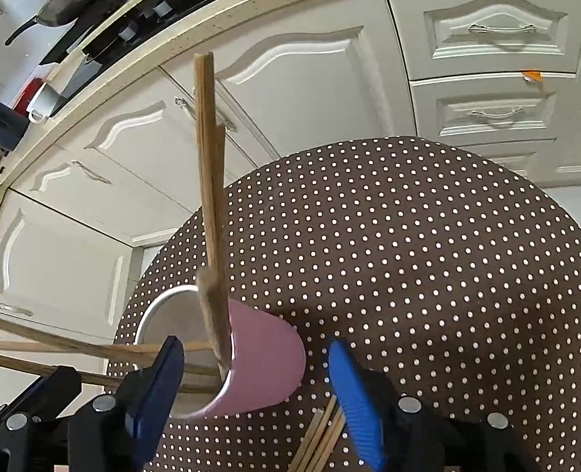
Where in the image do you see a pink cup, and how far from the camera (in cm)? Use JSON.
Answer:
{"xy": [266, 366], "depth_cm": 17.8}

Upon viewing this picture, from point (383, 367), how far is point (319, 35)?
0.475 m

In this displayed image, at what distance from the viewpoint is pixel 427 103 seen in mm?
553

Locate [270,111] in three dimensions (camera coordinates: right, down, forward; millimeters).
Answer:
(-35, -251, 603)

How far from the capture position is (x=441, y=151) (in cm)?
25.9

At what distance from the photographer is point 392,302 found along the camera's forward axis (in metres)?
0.231

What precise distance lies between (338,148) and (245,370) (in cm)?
23.0

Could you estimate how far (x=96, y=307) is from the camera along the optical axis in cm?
105.7

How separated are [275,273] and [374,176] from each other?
0.412ft

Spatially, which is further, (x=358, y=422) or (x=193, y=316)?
(x=193, y=316)

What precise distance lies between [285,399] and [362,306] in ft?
0.317

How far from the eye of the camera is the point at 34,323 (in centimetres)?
77.7

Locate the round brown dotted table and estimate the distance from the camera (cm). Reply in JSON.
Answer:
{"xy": [461, 289], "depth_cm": 21.2}

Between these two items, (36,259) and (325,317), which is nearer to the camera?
(325,317)

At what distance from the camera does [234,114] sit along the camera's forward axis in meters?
0.609

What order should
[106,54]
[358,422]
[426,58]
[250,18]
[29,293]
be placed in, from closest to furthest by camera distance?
[358,422] < [250,18] < [426,58] < [106,54] < [29,293]

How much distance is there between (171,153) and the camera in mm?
723

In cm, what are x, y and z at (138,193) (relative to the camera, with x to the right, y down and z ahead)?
(-45.9, -13.9, 88.3)

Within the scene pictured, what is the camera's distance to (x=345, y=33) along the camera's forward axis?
427 mm
